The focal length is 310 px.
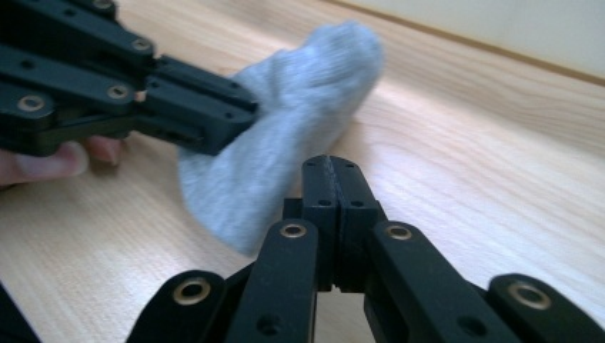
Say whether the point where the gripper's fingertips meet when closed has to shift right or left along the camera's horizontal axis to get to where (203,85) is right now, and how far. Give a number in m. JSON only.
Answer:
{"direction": "left", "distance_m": 0.046}

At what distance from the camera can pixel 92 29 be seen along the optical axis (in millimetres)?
105

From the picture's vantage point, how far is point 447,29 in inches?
6.35

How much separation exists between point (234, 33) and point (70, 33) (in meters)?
0.104

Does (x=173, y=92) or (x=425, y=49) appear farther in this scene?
(x=425, y=49)

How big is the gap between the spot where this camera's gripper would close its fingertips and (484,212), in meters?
0.062

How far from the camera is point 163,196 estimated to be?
139mm

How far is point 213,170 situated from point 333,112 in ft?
0.146

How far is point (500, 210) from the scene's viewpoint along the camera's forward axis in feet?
0.385

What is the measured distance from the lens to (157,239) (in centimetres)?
12.9

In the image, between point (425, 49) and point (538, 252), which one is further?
point (425, 49)

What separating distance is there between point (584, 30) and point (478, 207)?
8.6cm

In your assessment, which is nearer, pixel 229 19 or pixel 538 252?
pixel 538 252

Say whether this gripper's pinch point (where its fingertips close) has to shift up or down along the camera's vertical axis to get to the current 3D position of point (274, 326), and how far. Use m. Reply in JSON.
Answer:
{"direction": "down", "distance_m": 0.017}

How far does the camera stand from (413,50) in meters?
0.166

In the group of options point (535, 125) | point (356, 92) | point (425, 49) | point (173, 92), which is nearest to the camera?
point (356, 92)

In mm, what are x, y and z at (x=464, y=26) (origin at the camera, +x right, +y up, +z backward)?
(81, 72, -154)

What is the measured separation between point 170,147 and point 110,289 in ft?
0.219

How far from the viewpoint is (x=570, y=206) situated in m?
0.115

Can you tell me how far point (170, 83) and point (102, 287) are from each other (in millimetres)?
84

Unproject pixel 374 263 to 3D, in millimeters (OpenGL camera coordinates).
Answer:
(16, -20, -69)

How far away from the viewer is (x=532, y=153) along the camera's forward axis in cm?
12.7

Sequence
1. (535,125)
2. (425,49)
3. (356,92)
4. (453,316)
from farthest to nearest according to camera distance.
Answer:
(425,49), (535,125), (356,92), (453,316)

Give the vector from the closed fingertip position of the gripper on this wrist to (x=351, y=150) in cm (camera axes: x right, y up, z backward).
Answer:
(1.3, 1.6, -2.6)

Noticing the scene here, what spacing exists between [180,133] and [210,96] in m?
0.018

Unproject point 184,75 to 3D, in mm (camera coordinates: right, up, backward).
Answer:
(-44, 36, -115)

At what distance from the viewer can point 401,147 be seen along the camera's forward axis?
13.6 cm
